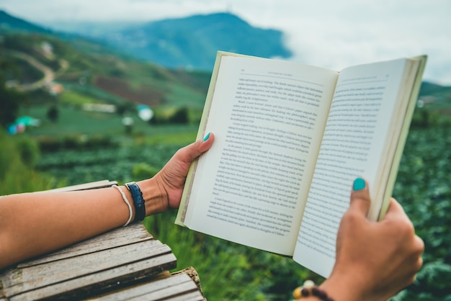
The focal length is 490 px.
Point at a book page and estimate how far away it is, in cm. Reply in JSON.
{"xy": [349, 155], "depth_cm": 48.1}
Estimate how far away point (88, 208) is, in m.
0.519
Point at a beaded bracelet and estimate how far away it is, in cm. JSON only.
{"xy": [127, 205], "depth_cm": 55.7}
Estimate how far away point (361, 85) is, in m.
0.494
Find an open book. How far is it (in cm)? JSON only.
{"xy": [297, 151], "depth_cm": 54.2}
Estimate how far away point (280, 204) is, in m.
0.540
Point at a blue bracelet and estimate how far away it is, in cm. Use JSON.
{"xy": [137, 201], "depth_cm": 56.9}
